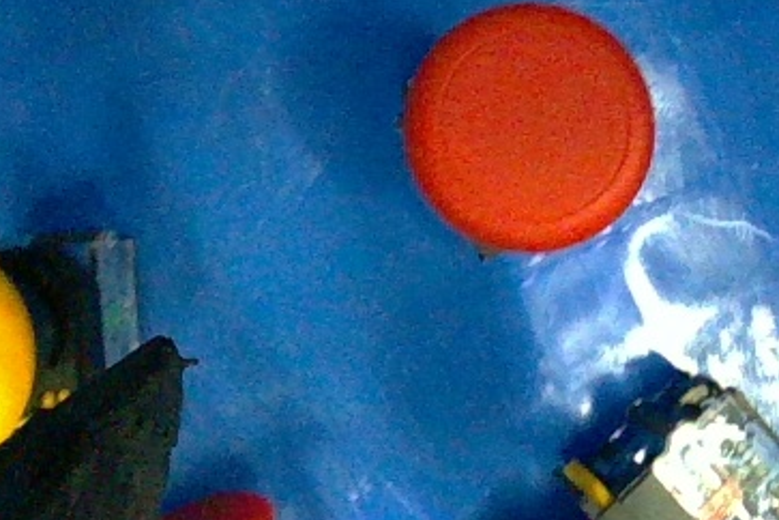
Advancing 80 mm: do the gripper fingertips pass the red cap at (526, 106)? Yes
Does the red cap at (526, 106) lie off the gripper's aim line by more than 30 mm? No
